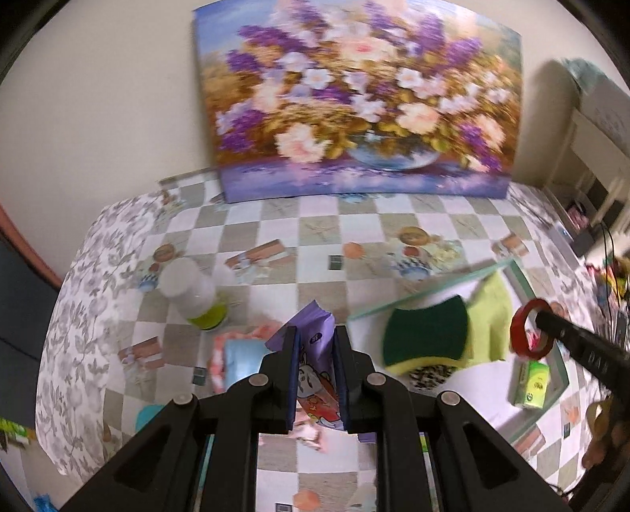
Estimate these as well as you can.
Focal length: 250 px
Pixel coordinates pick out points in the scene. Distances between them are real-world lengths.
[request] Quick check: how far is the spot at pixel (472, 286) from the spot at pixel (278, 358)?
[reply] 12.6in
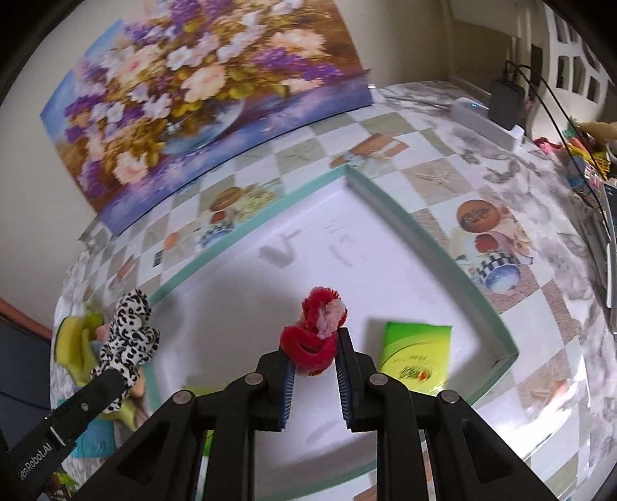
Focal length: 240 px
[request] Quick check: how far is the spot at pixel (154, 261) from the spot at pixel (296, 104)?
[reply] 12.8in
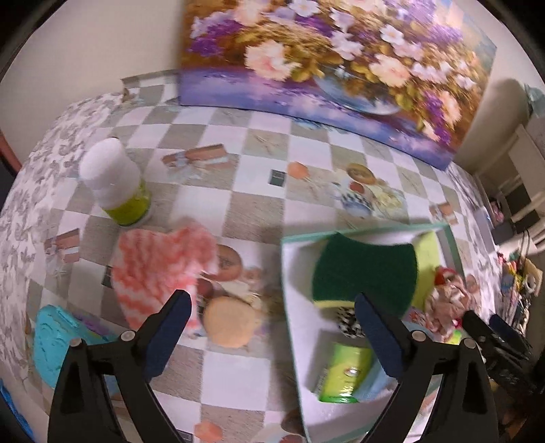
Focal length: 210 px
[request] Quick check: how far is the spot at pixel (339, 309) from the spot at pixel (356, 373)?
[reply] 2.8in
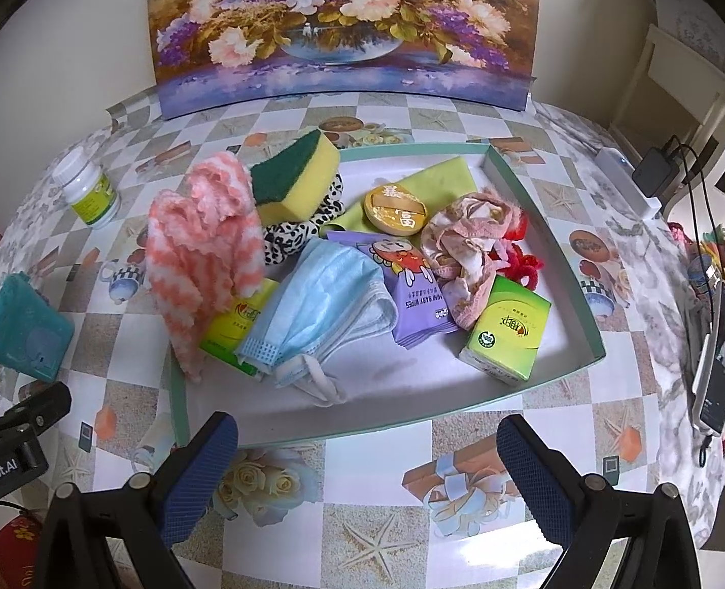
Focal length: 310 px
[request] Quick check: how far is the spot at pixel (166, 138) from the spot at pixel (199, 216)?
[reply] 13.3in
